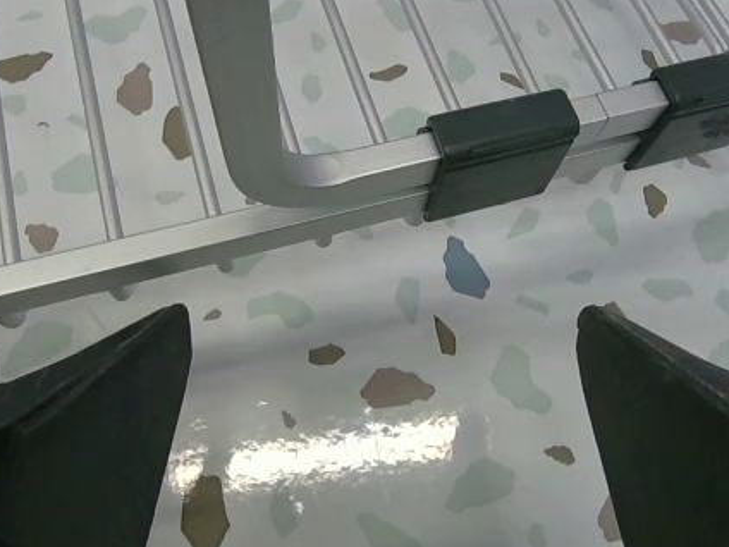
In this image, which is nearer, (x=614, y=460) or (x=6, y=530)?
(x=6, y=530)

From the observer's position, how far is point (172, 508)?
182mm

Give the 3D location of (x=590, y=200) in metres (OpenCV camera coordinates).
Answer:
(0.077, -0.025, 0.226)

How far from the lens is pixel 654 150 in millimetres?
161

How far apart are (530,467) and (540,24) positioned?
164 mm

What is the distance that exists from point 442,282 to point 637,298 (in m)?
0.063

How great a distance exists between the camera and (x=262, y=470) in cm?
18.7

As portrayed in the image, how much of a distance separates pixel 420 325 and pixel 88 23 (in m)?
0.158

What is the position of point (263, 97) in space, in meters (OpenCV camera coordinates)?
(-0.016, -0.028, 0.108)

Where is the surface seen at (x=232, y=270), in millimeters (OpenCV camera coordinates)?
(-40, -1, 207)

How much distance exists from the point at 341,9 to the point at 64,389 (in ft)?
0.629

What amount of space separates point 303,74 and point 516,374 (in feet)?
0.411

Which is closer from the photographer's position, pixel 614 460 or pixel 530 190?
pixel 614 460

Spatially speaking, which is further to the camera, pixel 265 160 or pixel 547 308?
pixel 547 308

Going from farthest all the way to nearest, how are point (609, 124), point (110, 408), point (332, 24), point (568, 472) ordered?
point (332, 24), point (568, 472), point (609, 124), point (110, 408)

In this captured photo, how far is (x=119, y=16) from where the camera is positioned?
240 millimetres

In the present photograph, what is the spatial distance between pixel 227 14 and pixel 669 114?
4.05 inches

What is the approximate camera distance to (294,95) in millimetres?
233

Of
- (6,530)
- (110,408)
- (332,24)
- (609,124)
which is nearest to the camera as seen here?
(6,530)

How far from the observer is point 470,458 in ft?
0.631

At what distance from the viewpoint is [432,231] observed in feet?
0.713

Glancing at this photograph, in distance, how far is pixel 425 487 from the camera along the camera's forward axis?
0.618ft

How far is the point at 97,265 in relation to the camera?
0.138 metres
